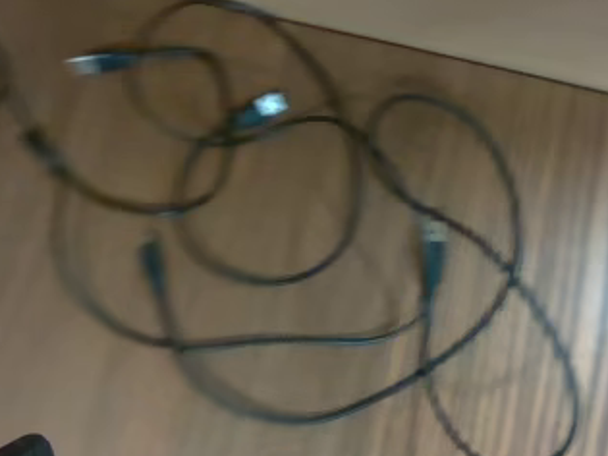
Prompt: What's the depth of pixel 286,147 in this frame?
Response: 41.8 cm.

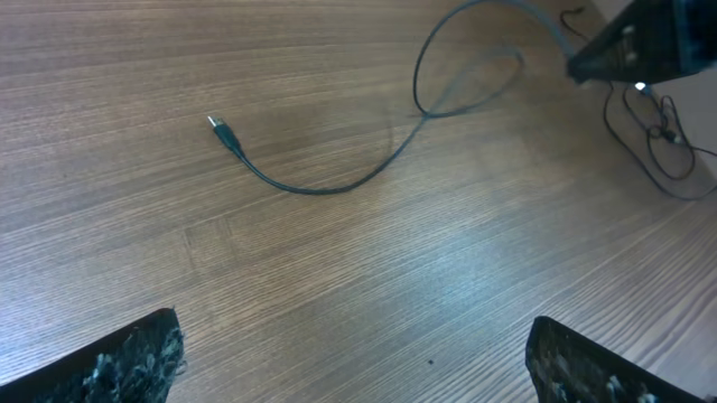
Prompt: What's the depth of pixel 574,262 in this frame?
Response: 49.4 cm.

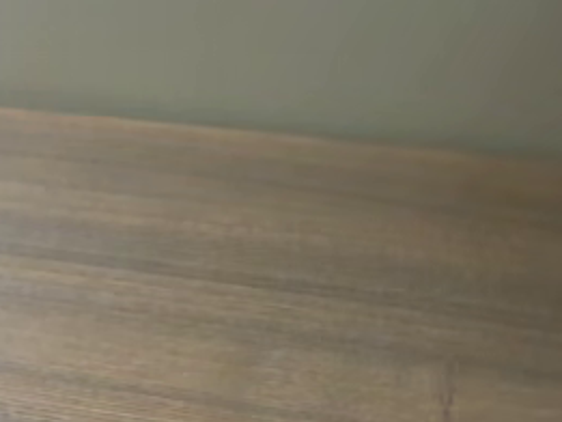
Prompt: What's the depth of pixel 530,367 in this frame?
Response: 38.9 cm.

